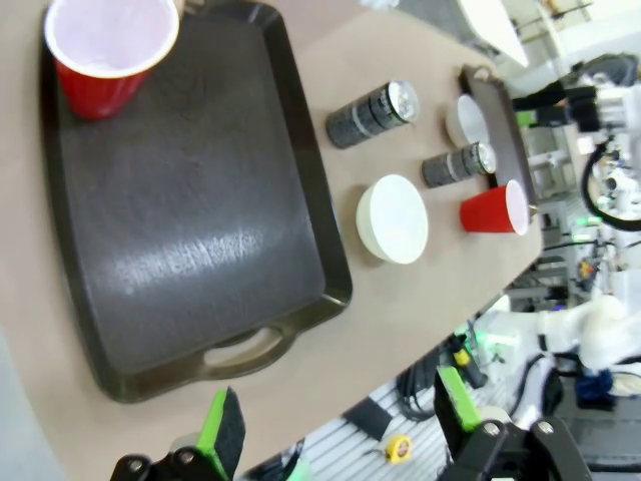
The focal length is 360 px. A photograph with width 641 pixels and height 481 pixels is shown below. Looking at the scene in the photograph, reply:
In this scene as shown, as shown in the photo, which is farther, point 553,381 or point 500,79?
point 553,381

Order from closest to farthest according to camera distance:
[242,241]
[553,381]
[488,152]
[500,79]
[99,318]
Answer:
1. [99,318]
2. [242,241]
3. [488,152]
4. [500,79]
5. [553,381]

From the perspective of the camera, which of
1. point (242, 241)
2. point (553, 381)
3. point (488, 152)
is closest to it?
point (242, 241)

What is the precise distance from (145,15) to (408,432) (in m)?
0.83

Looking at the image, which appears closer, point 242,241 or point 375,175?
point 242,241

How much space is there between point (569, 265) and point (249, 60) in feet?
7.54

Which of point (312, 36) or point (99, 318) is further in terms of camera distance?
point (312, 36)

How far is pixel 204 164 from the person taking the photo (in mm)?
352

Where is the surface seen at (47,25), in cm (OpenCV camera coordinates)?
(-17.6, -14.8, 16.1)

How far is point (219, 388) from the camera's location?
339 millimetres

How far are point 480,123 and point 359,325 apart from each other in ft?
1.66

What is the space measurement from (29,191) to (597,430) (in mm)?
3367

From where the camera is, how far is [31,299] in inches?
9.34

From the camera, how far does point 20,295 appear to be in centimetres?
23.1

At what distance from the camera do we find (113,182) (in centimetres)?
29.4

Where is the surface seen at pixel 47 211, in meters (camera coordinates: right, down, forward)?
(-0.227, -0.031, 0.253)

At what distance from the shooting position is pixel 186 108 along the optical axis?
1.126 ft

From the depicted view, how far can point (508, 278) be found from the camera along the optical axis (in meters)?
0.72

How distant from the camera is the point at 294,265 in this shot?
40.7 centimetres

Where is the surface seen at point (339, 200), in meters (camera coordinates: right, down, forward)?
(0.033, -0.059, 0.452)

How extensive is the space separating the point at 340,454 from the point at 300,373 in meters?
0.31

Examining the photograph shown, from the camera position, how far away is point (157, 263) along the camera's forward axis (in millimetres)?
316

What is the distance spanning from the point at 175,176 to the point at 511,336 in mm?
898
